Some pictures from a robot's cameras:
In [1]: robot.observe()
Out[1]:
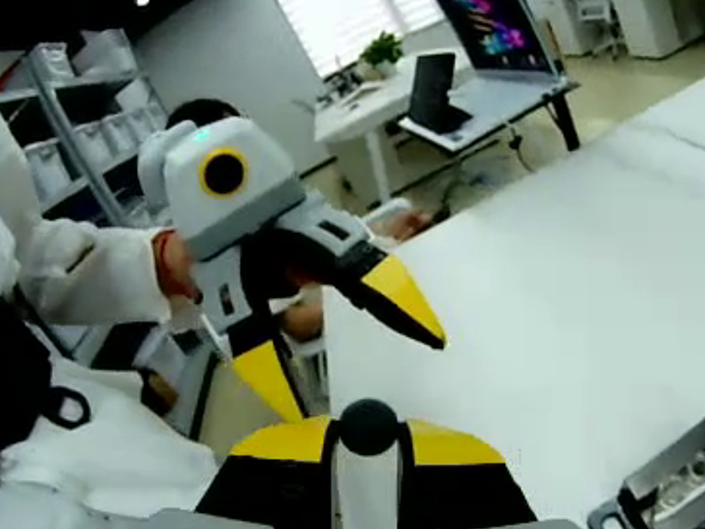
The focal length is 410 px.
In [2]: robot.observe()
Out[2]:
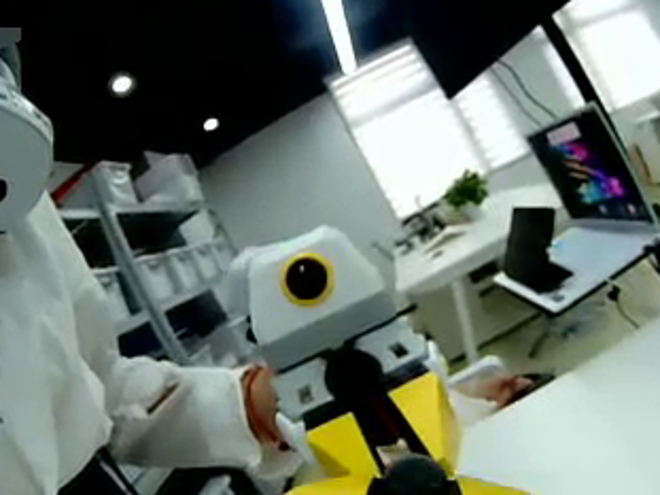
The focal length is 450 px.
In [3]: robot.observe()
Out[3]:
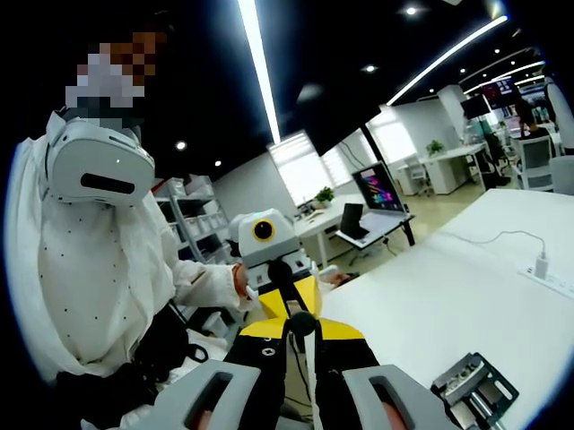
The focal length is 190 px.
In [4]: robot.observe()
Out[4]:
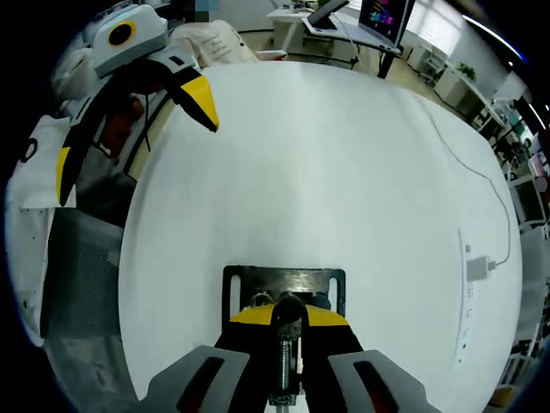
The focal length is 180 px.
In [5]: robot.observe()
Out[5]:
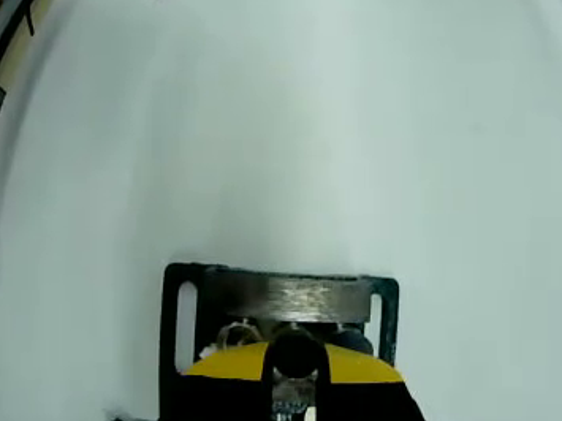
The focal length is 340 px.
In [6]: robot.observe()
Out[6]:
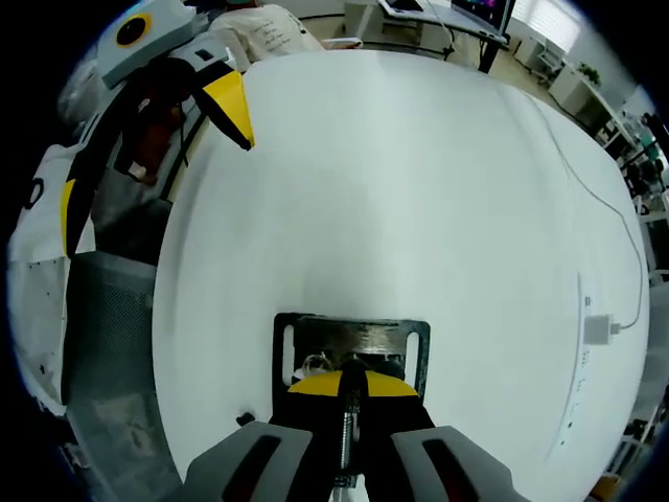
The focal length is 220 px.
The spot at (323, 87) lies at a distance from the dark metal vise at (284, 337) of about 1.1 feet.
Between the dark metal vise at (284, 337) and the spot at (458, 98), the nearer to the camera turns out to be the dark metal vise at (284, 337).
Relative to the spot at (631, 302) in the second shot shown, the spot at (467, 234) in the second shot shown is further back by 1.7 feet.
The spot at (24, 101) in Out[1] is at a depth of 4.2 feet.
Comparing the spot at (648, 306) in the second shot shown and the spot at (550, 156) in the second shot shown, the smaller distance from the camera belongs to the spot at (550, 156) in the second shot shown.
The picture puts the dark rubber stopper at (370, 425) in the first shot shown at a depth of 0.4 feet.
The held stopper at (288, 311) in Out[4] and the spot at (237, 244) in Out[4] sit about 0.4 feet from each other.
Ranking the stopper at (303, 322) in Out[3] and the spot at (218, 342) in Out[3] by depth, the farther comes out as the spot at (218, 342) in Out[3].
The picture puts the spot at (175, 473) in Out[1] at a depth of 0.7 feet.
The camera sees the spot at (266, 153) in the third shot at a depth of 14.1 feet.
